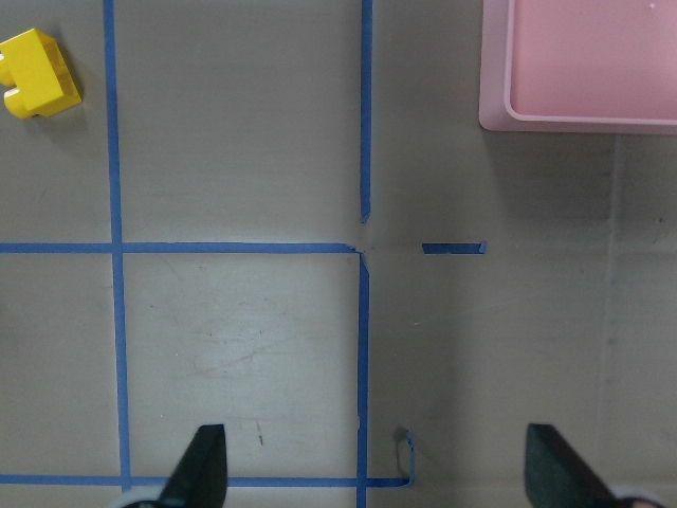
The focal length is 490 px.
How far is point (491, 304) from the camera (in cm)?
48.0
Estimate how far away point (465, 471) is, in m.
0.497
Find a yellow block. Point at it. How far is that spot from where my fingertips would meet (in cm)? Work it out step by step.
Where the fingertips would meet: pixel (379, 432), depth ≈ 16.0 cm
Yellow block: pixel (37, 71), depth ≈ 43.0 cm
Ahead = object depth − fingertip depth = 43.0 − 16.0 = 27.0 cm
Right of the fingertips ≈ -28.0 cm
Down from the fingertips ≈ -22.0 cm
Distance = √(ahead² + right² + down²) = √(27.0² + (-28.0)² + (-22.0)²) = 44.7 cm
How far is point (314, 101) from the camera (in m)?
0.462
